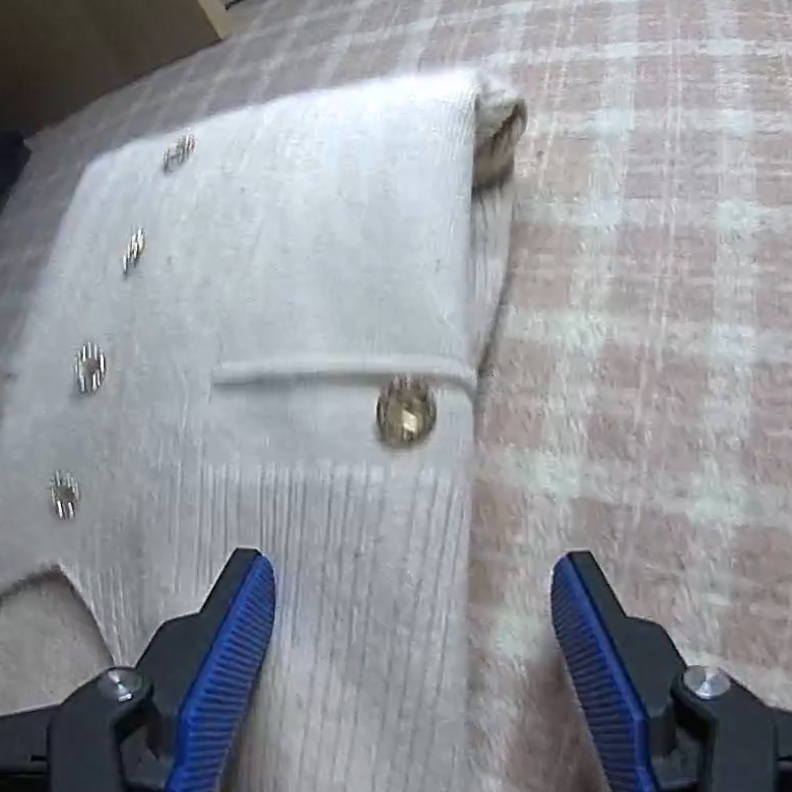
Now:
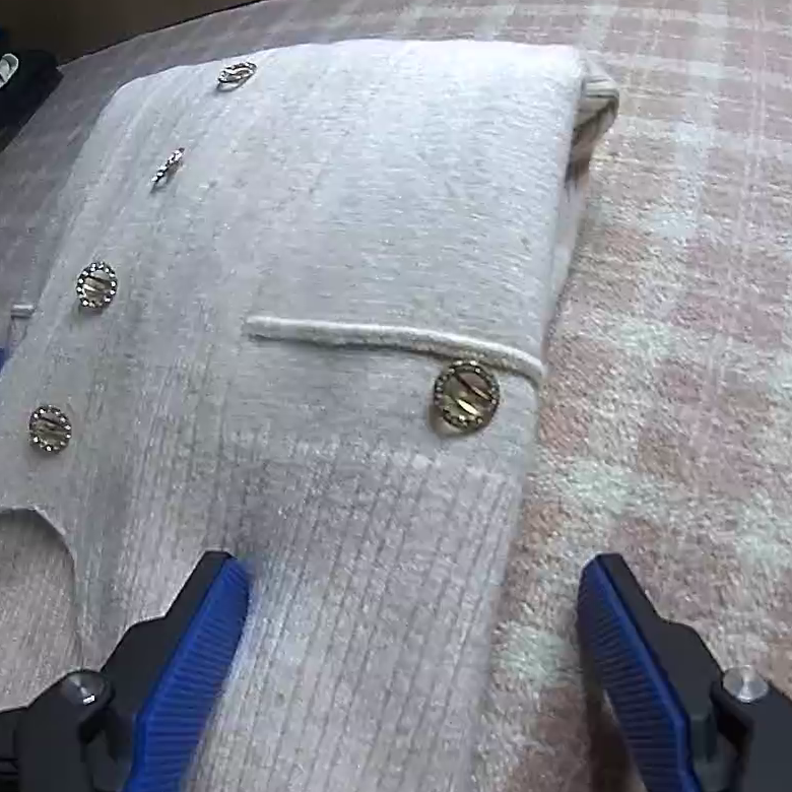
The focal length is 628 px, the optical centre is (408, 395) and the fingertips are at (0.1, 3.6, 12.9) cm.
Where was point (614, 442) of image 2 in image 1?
[565, 432]
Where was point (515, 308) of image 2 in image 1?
[437, 325]
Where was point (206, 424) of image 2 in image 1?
[191, 468]
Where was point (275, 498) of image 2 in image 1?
[261, 523]
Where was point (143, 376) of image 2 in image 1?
[137, 434]
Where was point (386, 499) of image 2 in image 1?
[354, 510]
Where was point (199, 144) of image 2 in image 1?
[155, 224]
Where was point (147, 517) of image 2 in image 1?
[155, 556]
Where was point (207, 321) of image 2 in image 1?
[182, 379]
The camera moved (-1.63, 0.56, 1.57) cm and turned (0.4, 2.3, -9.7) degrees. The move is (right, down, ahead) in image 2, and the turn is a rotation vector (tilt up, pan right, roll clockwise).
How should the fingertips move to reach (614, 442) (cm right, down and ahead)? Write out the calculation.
In image 1: (565, 432)
Lens distortion: small
Corrected for the turn = (565, 432) rotated by (-0.4, -2.3, 9.7) degrees = (530, 460)
Parallax in x = 530 − 614 = -84 px
Pixels from centre = 530 − 408 = 122 px
Depth = (focal length × move right − pixels from centre × move ahead) ÷ parallax = (628 × (-1.63) − 122 × 1.57) ÷ (-84) = (-1023.64 − 191.54) ÷ (-84) = -1215.18 ÷ (-84) = 14.5 cm
Right of the camera ≈ 4.9 cm
Down from the camera ≈ 1.1 cm
From the fingertips = (right, down, depth) − fingertips = (4.9, 1.1, 14.5) − (0.1, 3.6, 12.9) = (4.8, -2.5, 1.6) cm
Would the fingertips close on that exact spot? no
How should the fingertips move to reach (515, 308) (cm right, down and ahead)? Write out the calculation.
In image 1: (437, 325)
Lens distortion: small
Corrected for the turn = (437, 325) rotated by (-0.4, -2.3, 9.7) degrees = (423, 333)
Parallax in x = 423 − 515 = -92 px
Pixels from centre = 423 − 408 = 15 px
Depth = (focal length × move right − pixels from centre × move ahead) ÷ parallax = (628 × (-1.63) − 15 × 1.57) ÷ (-92) = (-1023.64 − 23.55) ÷ (-92) = -1047.19 ÷ (-92) = 11.4 cm
Right of the camera = (x − centre x) × depth ÷ focal length = (515 − 408) × 11.4 ÷ 628 = 1.9 cm
Down from the camera = (y − centre y) × depth ÷ focal length = (308 − 395) × 11.4 ÷ 628 = -1.6 cm
From the fingertips = (right, down, depth) − fingertips = (1.9, -1.6, 11.4) − (0.1, 3.6, 12.9) = (1.8, -5.2, -1.5) cm
Would the fingertips close on that exact spot? no
